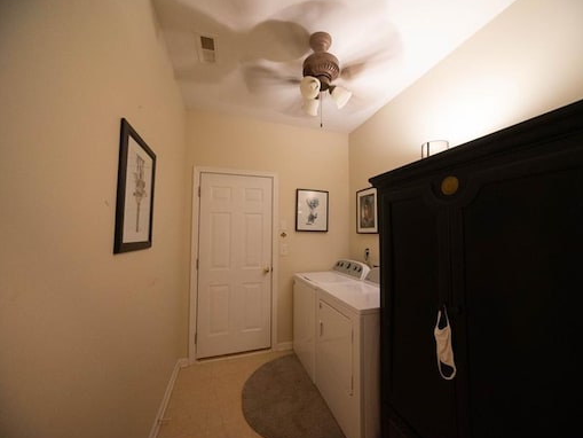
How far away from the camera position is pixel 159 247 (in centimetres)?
178

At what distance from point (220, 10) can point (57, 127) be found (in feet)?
4.05

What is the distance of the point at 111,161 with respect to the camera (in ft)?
3.35

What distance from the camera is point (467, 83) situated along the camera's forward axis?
143 cm

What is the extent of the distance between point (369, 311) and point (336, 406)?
823mm

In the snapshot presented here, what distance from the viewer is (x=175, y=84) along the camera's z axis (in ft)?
6.83

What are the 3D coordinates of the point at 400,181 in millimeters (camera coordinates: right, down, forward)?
(616, -204, 1176)

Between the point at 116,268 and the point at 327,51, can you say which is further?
the point at 327,51

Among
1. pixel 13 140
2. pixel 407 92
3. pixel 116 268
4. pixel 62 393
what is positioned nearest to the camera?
pixel 13 140

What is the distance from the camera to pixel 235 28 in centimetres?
151

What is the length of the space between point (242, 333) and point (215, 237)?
1.10 meters

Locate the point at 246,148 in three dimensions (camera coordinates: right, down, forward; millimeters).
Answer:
(-479, -820, 2678)

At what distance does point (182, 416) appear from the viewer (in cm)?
172

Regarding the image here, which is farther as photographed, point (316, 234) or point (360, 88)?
point (316, 234)

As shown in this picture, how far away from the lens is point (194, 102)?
2.45m

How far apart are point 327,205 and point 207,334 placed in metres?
1.98

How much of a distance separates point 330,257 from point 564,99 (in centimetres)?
227

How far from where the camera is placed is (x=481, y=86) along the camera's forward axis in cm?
135

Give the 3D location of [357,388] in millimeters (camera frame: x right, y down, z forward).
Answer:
(419, 1021, 1300)

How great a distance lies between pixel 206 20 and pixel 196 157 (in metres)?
1.31

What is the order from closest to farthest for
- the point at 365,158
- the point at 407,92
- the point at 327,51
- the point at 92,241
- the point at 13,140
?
1. the point at 13,140
2. the point at 92,241
3. the point at 327,51
4. the point at 407,92
5. the point at 365,158

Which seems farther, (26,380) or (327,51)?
(327,51)

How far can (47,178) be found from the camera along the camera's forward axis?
693 mm
